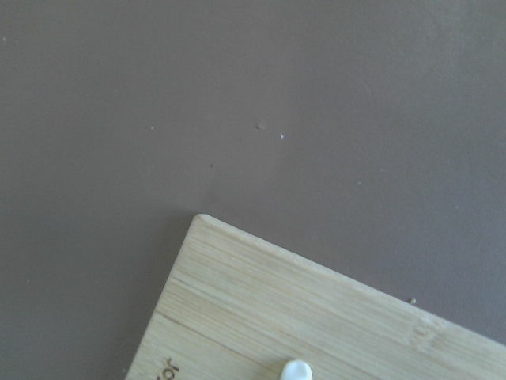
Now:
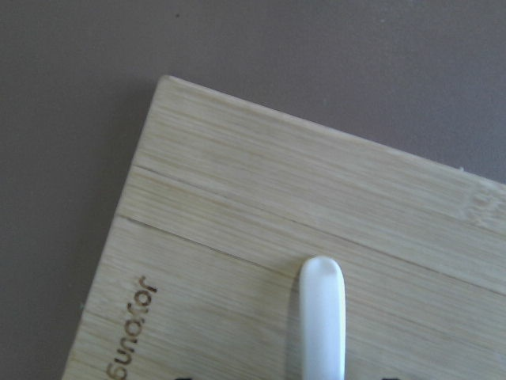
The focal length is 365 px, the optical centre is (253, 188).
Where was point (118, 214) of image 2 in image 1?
[156, 311]
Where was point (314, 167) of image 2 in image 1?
[298, 293]
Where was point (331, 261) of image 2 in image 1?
[305, 366]
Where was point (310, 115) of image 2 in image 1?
[301, 247]
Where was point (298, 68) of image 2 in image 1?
[295, 211]
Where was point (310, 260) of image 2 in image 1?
[290, 362]
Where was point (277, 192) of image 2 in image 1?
[270, 308]
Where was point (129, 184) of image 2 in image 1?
[166, 290]
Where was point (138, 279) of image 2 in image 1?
[166, 360]
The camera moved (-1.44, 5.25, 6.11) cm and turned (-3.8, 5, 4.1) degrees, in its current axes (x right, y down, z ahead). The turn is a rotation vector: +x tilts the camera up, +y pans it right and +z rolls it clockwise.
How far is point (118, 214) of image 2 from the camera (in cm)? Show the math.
Same point in image 1: (156, 311)
Lens distortion: small
Corrected for the turn = (156, 311) rotated by (3.8, -5, -4.1) degrees = (132, 295)
Shift in y = 295 - 214 = 81 px
Pixels from centre = 295 - 188 = 107 px
Depth = (focal length * move down - pixels from centre * move ahead) / shift = (365 * 5.25 - 107 * 6.11) / 81 = (1916.25 - 653.77) / 81 = 1262.48 / 81 = 15.6 cm
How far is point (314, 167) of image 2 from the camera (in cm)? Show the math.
Same point in image 1: (298, 293)
Lens distortion: small
Corrected for the turn = (298, 293) rotated by (3.8, -5, -4.1) degrees = (272, 264)
Shift in y = 264 - 167 = 97 px
Pixels from centre = 264 - 188 = 76 px
Depth = (focal length * move down - pixels from centre * move ahead) / shift = (365 * 5.25 - 76 * 6.11) / 97 = (1916.25 - 464.36) / 97 = 1451.89 / 97 = 15.0 cm
